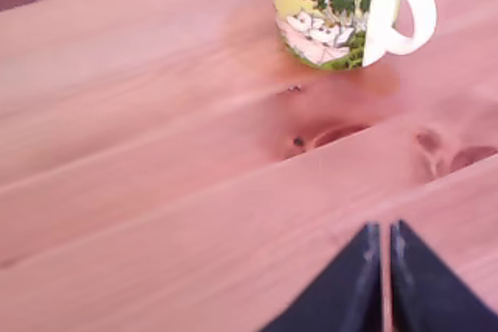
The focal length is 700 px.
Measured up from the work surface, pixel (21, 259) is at 0.0 cm.
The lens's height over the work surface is 28.5 cm.
